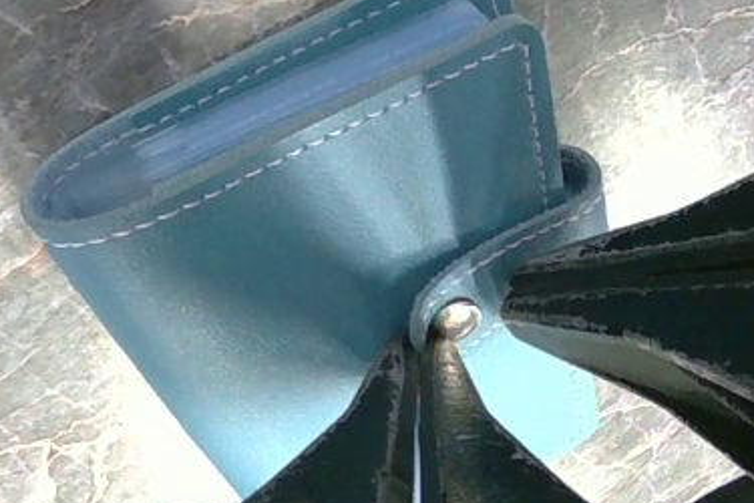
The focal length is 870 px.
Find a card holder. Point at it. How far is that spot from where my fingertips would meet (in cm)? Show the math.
Where the fingertips would meet: pixel (420, 353), depth ≈ 14.9 cm
Card holder: pixel (326, 192), depth ≈ 12.5 cm
Forward = object depth - fingertip depth = 12.5 - 14.9 = -2.4 cm
Right of the fingertips ≈ -1.3 cm
Down from the fingertips ≈ -2.6 cm
Distance = √(forward² + right² + down²) = √((-2.4)² + (-1.3)² + (-2.6)²) = 3.8 cm
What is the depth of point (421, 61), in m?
0.122
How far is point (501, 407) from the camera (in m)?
0.164
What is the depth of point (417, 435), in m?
0.105
